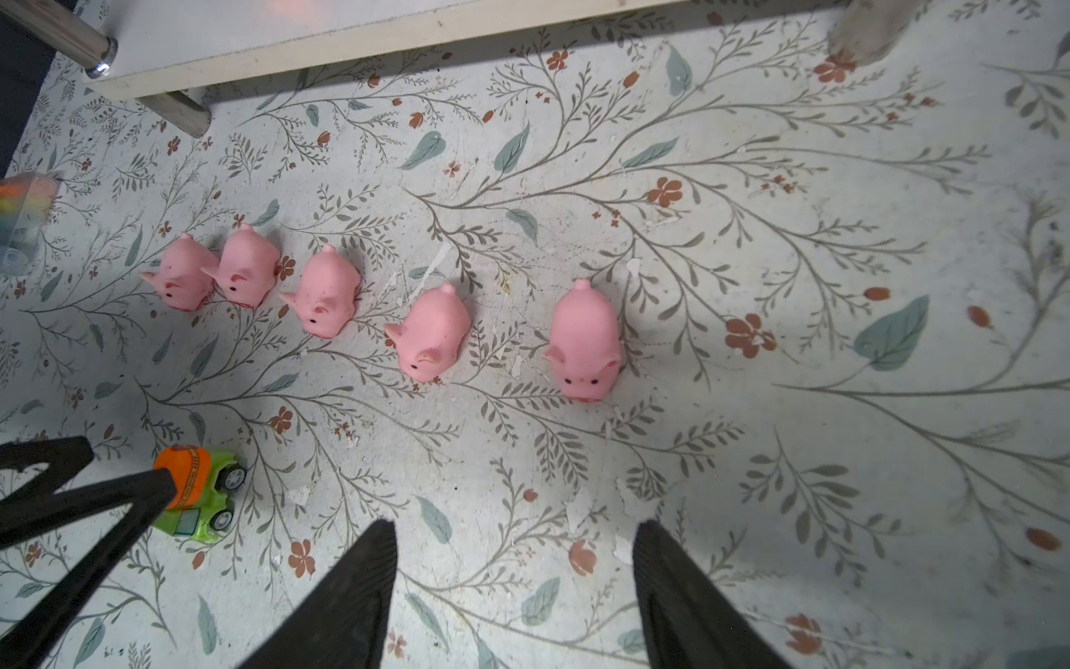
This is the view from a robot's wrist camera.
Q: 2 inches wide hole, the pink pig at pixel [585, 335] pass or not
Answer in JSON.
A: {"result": true}
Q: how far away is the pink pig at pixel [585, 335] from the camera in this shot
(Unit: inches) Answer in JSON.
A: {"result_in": 6.3}
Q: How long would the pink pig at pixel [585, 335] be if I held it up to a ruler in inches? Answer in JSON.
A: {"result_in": 1.8}
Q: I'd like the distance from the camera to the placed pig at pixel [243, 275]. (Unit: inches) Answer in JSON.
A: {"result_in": 9.2}
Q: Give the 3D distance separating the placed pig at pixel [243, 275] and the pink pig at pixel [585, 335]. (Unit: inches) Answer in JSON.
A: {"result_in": 8.5}
